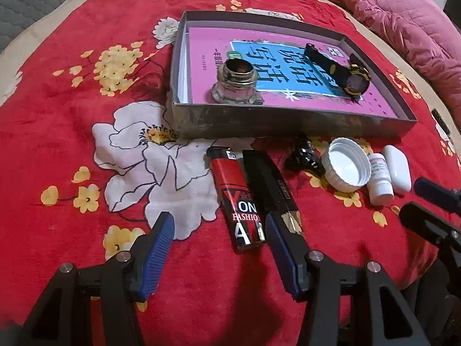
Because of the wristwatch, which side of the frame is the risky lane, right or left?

Right

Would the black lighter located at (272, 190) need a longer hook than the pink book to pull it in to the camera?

No

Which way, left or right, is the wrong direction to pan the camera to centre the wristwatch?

Left

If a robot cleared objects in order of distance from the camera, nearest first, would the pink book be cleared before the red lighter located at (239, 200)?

No

